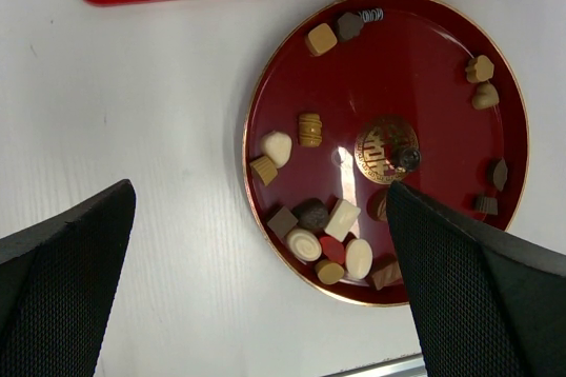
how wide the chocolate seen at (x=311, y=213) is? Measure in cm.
Around 2.8 cm, I'd say.
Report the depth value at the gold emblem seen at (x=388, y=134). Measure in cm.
The depth is 41.5 cm.
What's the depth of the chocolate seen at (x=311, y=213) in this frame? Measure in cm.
Looks like 38.3 cm.
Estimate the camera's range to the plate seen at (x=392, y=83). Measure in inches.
About 16.3 in.
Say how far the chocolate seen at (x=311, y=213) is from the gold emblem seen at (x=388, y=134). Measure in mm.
It comes to 114 mm.
